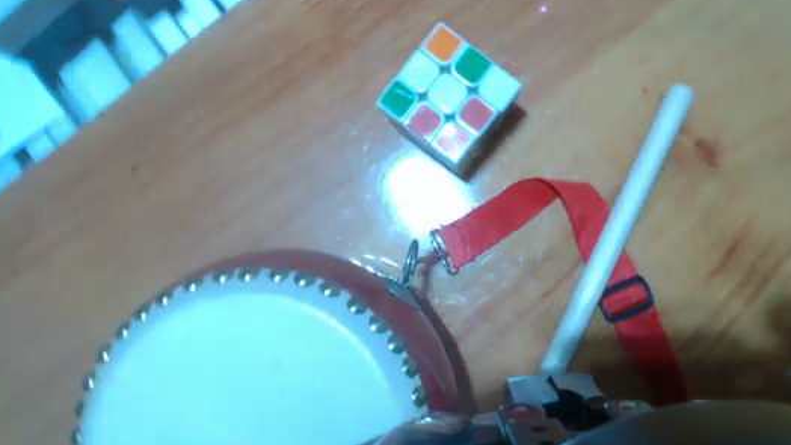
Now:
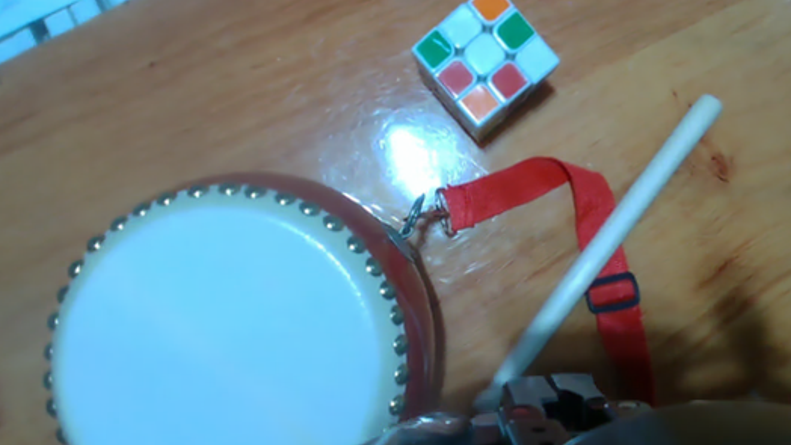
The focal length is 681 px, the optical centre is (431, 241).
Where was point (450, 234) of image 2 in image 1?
[453, 272]
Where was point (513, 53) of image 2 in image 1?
[475, 87]
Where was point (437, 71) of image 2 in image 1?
[405, 119]
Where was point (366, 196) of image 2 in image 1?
[363, 252]
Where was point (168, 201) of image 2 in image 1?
[166, 300]
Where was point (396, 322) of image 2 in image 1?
[410, 374]
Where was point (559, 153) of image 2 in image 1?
[543, 171]
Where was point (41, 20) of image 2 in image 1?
[22, 148]
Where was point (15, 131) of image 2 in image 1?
[17, 258]
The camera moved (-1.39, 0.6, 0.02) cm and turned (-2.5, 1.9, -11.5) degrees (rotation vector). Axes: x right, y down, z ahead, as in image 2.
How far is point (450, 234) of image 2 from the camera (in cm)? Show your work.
Match in image 1: (453, 272)
Lens distortion: small
Corrected for the turn = (453, 272) rotated by (2.5, -1.9, 11.5) degrees = (427, 244)
Disparity in x = 427 - 450 = -23 px
Pixels from centre = 427 - 431 = -4 px
Depth = (focal length × move right - pixels from centre × move ahead) / disparity = (681 × (-1.39) - (-4) × 0.02) / (-23) = (-946.59 - (-0.08)) / (-23) = -946.51 / (-23) = 41.2 cm
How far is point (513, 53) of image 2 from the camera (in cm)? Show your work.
Match in image 1: (475, 87)
Lens distortion: small
Corrected for the turn = (475, 87) rotated by (2.5, -1.9, 11.5) degrees = (486, 66)
Disparity in x = 486 - 513 = -27 px
Pixels from centre = 486 - 431 = 55 px
Depth = (focal length × move right - pixels from centre × move ahead) / disparity = (681 × (-1.39) - 55 × 0.02) / (-27) = (-946.59 - 1.1) / (-27) = -947.69 / (-27) = 35.1 cm
